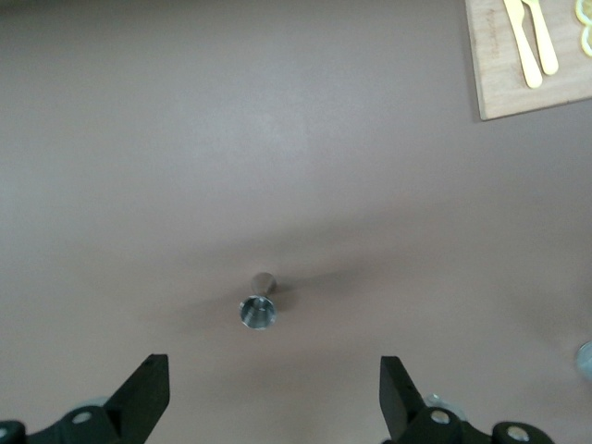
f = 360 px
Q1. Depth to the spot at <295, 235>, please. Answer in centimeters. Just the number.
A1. 57.6

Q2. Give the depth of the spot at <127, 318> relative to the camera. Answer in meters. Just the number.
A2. 0.592

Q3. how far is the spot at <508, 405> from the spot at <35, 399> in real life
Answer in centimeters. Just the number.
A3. 83.0

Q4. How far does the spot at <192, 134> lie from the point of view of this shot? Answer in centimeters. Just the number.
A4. 54.5

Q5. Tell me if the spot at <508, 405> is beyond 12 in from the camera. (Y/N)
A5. Y.

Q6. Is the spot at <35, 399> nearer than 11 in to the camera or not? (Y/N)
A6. N.

